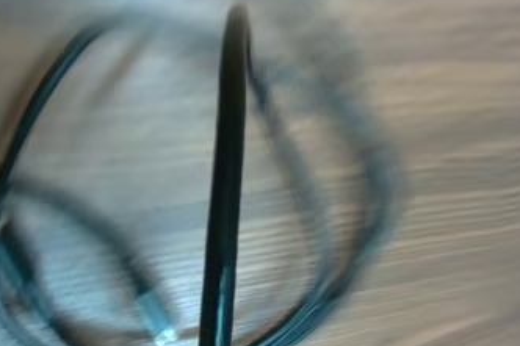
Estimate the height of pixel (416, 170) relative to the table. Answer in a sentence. It's 0 millimeters up.
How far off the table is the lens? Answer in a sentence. It's 178 millimeters up.
